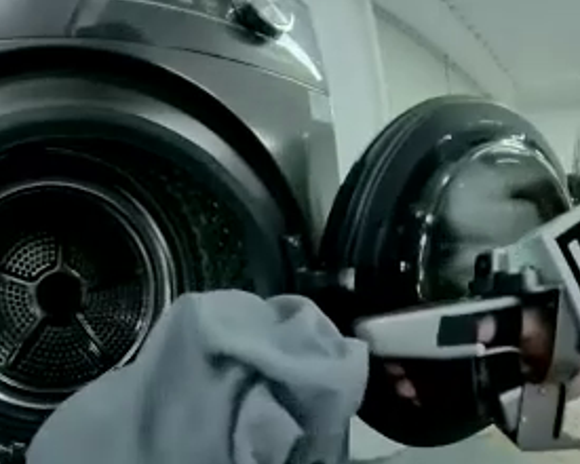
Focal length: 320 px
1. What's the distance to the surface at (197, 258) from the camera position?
~27.0 inches.
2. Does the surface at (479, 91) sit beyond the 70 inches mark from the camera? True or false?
True.
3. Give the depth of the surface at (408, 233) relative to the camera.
~12.5 inches.
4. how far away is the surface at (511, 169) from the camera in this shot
~14.1 inches.
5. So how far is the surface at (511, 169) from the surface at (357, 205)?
~8.2 inches.
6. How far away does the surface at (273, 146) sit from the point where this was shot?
~12.4 inches.
